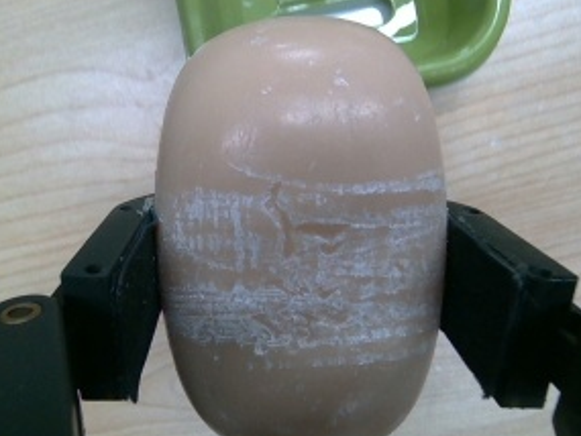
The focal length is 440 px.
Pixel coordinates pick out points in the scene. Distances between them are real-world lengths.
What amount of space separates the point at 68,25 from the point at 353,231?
0.486ft

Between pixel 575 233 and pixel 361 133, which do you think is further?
pixel 575 233

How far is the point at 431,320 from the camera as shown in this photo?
8.0 centimetres

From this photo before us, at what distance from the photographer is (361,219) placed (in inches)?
2.79

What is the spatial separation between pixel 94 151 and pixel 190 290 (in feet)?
0.373

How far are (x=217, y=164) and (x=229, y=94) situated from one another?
0.012 metres

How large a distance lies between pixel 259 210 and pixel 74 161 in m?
0.125

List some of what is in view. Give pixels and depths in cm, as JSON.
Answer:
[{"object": "tan oval soap bar", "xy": [302, 231], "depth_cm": 7.0}, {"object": "dish", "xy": [449, 39], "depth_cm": 14.2}]

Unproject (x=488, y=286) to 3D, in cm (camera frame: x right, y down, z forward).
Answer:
(3.2, 1.1, 7.6)

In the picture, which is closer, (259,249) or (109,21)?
(259,249)

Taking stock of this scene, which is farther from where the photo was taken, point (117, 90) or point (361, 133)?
point (117, 90)

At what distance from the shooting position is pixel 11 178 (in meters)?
0.163

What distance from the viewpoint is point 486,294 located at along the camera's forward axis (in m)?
0.076

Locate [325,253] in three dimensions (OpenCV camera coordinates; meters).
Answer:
(0.005, 0.006, 0.071)

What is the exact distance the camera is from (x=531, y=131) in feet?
0.553

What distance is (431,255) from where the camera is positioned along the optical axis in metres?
0.077

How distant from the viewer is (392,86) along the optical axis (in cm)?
7.5

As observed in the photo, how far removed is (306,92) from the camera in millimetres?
71
